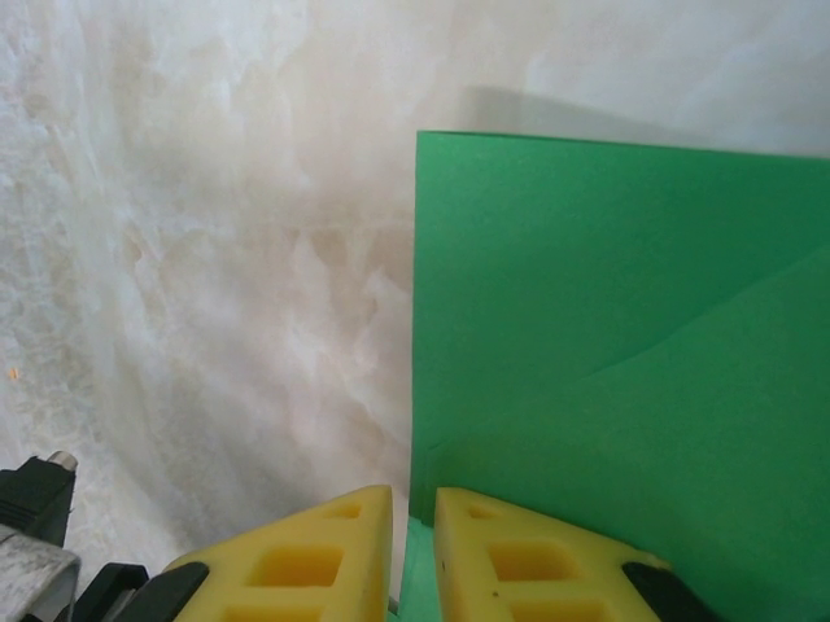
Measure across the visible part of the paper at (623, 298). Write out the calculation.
Physical span ≈ 5.1 cm
Endpoints: (620, 538), (625, 145)
Span in pixels = √((625 − 620)² + (538 − 145)²) = 393 px
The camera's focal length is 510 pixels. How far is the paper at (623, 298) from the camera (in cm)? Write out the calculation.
Depth = focal length × physical span ÷ span in pixels = 510 × 5.1 ÷ 393 = 6.6 cm
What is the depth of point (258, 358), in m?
0.124
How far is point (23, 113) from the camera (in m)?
0.201
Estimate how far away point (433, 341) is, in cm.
8.1
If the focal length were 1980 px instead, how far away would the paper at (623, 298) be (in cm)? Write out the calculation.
Depth = focal length × physical span ÷ span in pixels = 1980 × 5.1 ÷ 393 = 25.7 cm
